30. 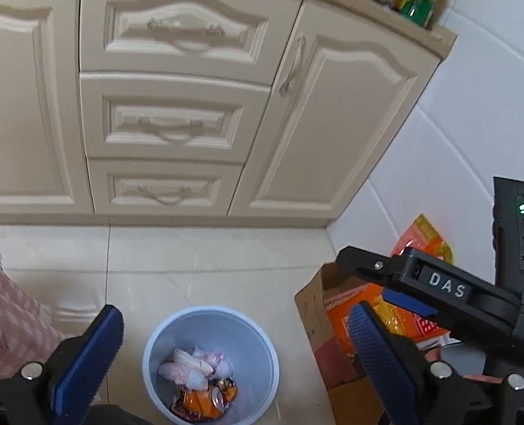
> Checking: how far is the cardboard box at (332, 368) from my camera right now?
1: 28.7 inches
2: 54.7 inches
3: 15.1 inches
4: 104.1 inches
1
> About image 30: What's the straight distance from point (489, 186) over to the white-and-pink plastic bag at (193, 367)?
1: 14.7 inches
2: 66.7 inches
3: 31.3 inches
3
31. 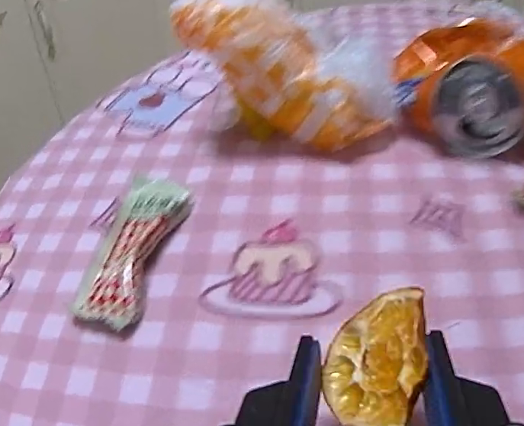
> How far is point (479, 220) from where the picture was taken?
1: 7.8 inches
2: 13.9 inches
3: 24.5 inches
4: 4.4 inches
1
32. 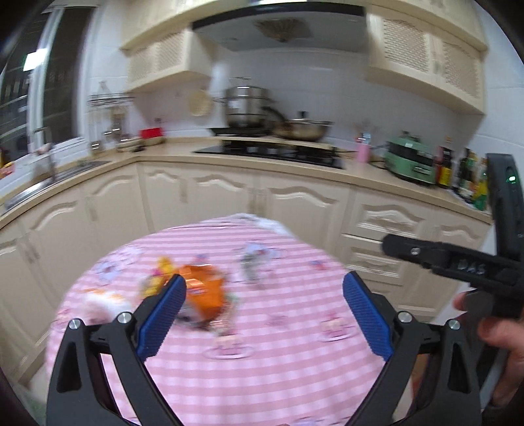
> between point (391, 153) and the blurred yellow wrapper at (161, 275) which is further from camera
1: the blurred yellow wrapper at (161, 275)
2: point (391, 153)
2
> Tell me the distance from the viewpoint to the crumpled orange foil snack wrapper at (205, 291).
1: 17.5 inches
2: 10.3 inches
2
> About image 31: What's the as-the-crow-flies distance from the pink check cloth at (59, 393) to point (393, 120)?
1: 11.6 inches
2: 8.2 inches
2
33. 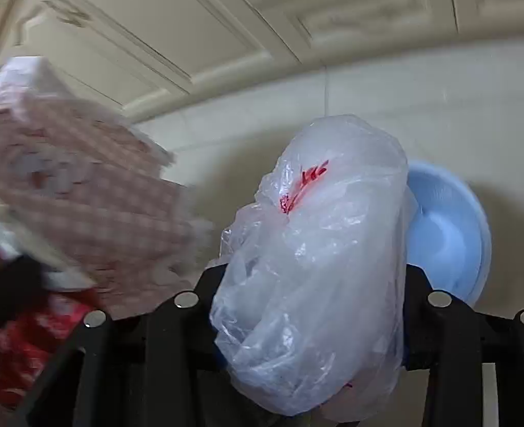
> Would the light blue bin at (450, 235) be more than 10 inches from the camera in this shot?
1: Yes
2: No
1
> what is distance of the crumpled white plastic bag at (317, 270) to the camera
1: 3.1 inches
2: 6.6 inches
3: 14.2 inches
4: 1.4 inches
1
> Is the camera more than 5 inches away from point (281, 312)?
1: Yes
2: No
2
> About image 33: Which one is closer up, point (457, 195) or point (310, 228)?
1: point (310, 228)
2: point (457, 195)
1
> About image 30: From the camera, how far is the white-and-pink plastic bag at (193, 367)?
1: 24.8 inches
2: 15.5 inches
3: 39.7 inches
1
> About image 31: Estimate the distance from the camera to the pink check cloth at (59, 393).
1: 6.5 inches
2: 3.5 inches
1
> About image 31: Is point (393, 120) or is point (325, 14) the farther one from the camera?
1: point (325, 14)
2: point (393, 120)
1
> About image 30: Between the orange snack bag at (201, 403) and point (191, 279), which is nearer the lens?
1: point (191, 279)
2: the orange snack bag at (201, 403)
2
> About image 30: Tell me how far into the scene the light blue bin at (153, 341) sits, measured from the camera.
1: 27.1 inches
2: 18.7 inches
2
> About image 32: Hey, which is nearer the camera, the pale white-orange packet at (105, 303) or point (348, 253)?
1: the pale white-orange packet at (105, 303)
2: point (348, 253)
1
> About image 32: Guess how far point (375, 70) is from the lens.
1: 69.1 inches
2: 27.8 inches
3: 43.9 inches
2
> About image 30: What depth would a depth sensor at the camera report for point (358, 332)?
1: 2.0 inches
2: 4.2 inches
2
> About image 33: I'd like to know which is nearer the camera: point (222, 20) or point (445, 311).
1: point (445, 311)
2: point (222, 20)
1
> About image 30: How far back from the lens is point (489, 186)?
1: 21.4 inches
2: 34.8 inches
1
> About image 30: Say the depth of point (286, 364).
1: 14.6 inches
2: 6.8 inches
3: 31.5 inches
3
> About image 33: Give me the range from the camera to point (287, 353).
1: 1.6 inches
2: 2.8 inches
2
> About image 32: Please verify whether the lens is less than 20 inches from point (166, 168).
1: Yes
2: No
2
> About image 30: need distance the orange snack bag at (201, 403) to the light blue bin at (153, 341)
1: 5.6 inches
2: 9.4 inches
2
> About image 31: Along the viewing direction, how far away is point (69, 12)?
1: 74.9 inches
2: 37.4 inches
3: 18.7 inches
2
